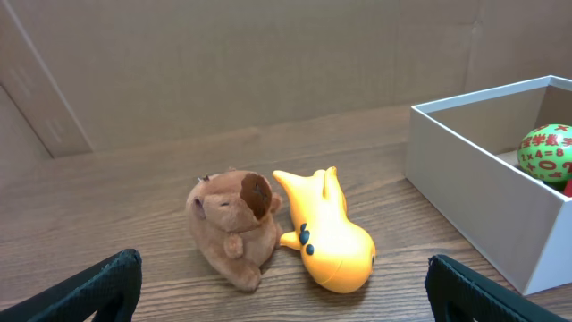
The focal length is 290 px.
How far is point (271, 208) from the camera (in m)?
0.281
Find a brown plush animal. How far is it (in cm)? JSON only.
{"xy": [233, 204], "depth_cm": 24.5}
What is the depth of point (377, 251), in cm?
29.4
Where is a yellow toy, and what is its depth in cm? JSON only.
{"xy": [332, 241], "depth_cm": 23.8}
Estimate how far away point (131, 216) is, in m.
0.409
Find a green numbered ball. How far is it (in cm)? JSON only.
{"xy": [545, 148], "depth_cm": 31.1}
